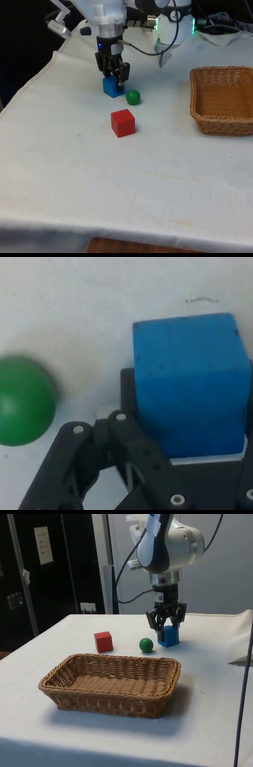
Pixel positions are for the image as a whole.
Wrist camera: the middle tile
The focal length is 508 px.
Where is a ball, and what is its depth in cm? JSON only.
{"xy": [12, 399], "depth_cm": 23.6}
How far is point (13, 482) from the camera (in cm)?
32.7
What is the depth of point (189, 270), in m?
0.235
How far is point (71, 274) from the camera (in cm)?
23.5
